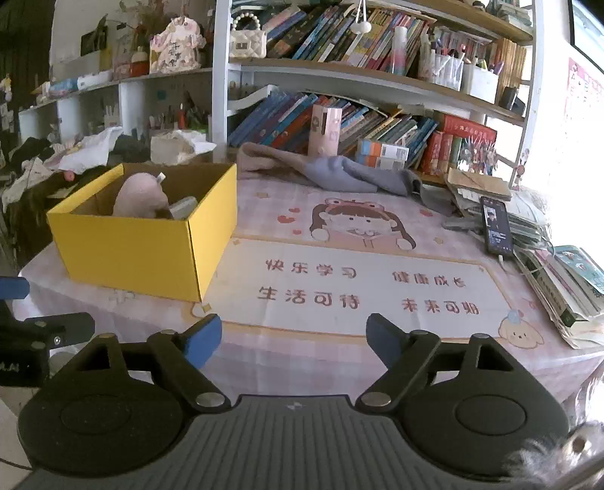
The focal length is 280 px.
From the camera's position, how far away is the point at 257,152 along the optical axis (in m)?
0.712

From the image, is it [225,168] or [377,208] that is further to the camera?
[377,208]

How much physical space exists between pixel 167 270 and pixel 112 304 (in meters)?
0.104

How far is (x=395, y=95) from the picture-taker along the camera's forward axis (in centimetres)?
81.5

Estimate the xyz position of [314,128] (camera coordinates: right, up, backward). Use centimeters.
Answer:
(5.9, 33.8, -72.4)

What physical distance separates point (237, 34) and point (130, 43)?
22.71 inches

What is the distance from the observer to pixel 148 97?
902 millimetres

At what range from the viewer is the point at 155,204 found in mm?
410

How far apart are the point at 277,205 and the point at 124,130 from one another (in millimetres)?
714

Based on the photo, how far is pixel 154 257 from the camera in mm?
301

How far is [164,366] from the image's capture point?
0.068m

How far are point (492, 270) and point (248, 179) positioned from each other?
24.20 inches

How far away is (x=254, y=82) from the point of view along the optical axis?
0.890 m

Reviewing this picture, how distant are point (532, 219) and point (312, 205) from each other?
0.578 meters

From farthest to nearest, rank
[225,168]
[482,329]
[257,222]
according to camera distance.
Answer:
[257,222]
[225,168]
[482,329]

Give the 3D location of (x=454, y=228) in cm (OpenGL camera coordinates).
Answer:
(37.8, 5.4, -58.0)

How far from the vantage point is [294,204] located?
60.8cm

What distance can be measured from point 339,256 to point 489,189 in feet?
1.542

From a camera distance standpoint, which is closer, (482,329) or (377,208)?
(482,329)

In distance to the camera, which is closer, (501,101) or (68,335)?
(68,335)

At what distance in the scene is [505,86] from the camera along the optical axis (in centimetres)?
56.2

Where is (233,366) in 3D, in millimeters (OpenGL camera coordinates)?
(-71, -138, -312)

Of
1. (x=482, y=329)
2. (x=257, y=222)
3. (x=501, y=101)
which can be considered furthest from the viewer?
(x=501, y=101)
